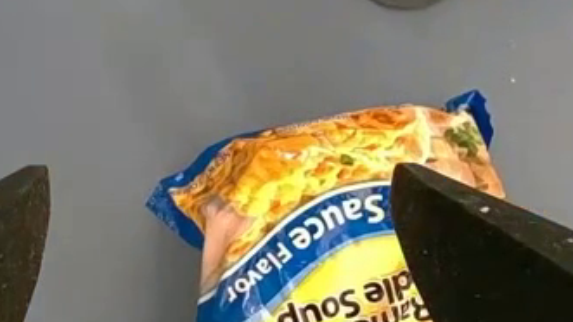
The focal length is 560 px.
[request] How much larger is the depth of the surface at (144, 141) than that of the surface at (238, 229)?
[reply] About 4.5 cm.
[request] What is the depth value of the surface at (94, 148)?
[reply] About 23.2 cm.
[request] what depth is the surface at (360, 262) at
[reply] About 19.1 cm.
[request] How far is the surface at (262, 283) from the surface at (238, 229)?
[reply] About 1.8 cm.
